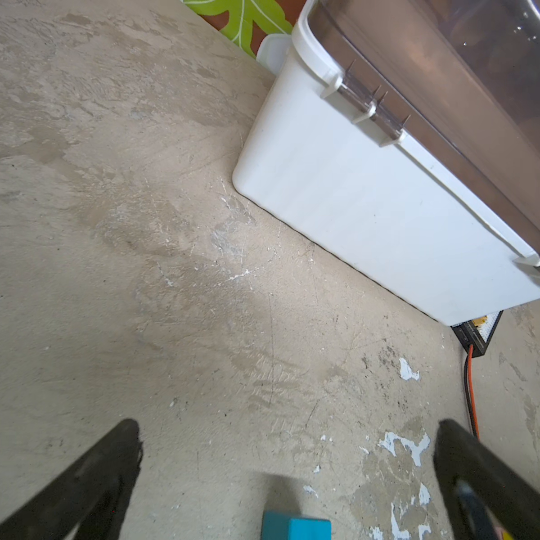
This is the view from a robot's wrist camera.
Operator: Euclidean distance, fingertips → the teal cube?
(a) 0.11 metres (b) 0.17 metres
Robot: a
